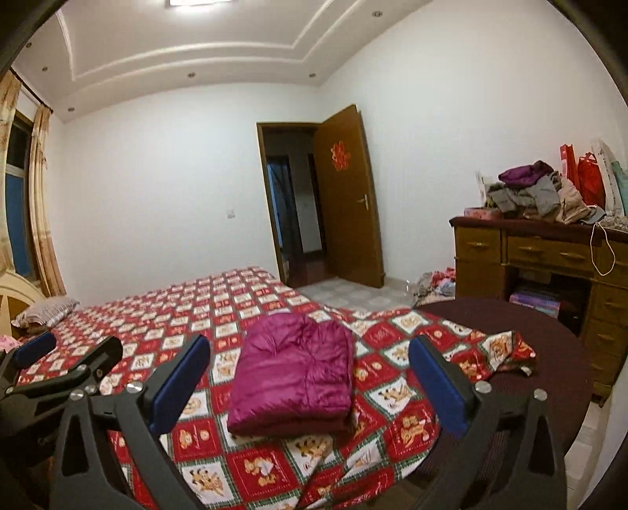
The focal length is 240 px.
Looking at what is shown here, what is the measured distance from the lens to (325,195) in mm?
3034

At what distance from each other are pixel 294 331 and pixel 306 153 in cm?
344.3

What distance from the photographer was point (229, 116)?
89.99 inches

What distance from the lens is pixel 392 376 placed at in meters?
0.402

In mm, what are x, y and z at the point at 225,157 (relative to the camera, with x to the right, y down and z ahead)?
(-899, -1207, 2343)

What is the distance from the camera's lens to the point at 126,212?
6.283 ft

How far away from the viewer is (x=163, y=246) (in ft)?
7.044

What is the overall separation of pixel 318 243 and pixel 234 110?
9.531ft

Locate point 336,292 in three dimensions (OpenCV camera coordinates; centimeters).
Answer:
(32.6, 28.3, 269.3)

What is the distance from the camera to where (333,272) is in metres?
3.359

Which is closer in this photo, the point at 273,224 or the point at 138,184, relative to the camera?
the point at 138,184

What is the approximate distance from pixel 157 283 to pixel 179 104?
201.9 centimetres

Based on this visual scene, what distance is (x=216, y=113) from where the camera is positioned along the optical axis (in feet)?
7.257

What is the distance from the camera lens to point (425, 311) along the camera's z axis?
611 mm

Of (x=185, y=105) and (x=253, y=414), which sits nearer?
(x=253, y=414)

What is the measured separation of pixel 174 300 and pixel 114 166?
6.306ft

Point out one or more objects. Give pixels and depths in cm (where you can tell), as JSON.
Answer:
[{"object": "open door", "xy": [347, 196], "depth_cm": 264.7}, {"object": "wooden dresser", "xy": [542, 259]}]

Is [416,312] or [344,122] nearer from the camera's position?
[416,312]
